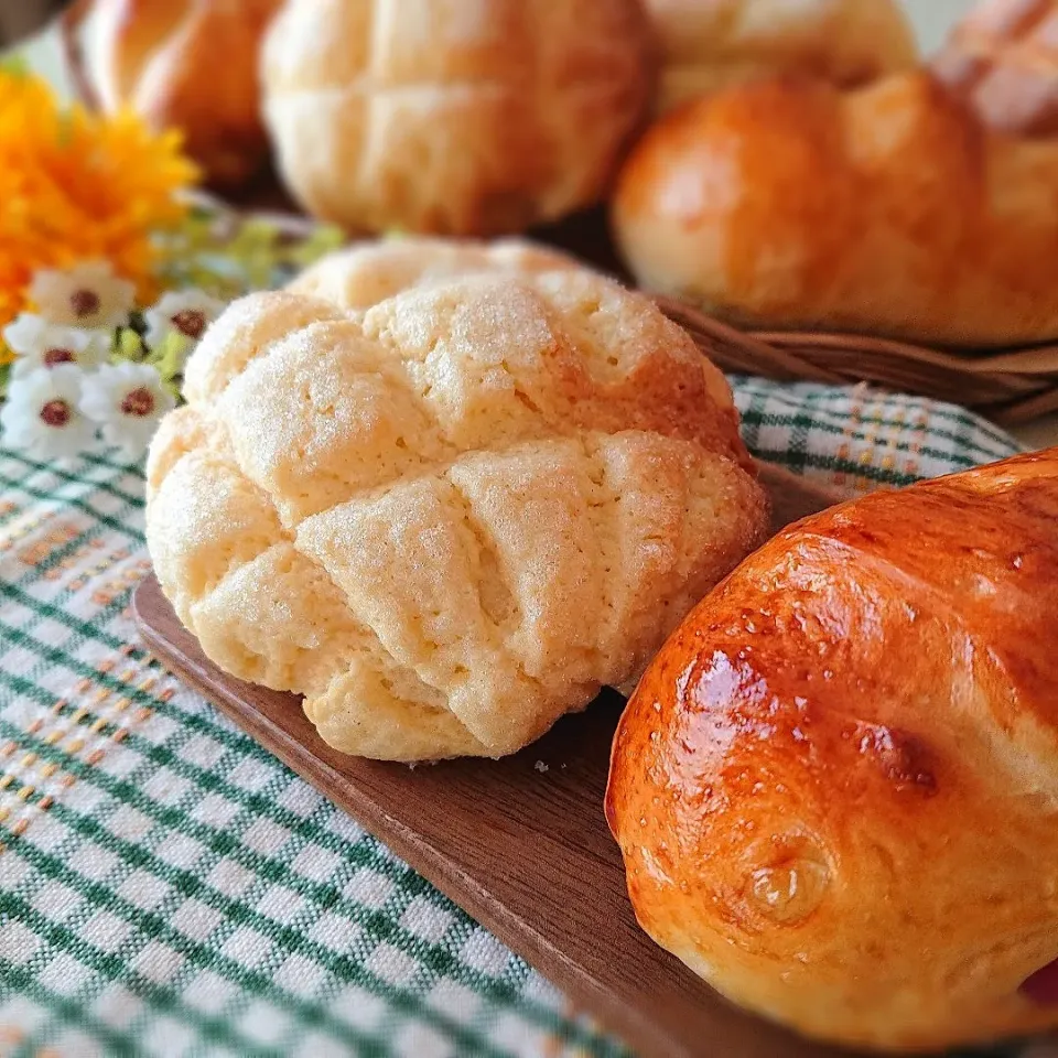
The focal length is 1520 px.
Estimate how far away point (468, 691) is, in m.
0.223
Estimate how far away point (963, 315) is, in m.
0.305
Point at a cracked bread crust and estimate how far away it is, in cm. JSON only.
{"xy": [446, 504], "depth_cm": 22.8}
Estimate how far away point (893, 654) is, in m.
0.196
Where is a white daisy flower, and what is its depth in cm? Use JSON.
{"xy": [84, 297], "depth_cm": 30.8}
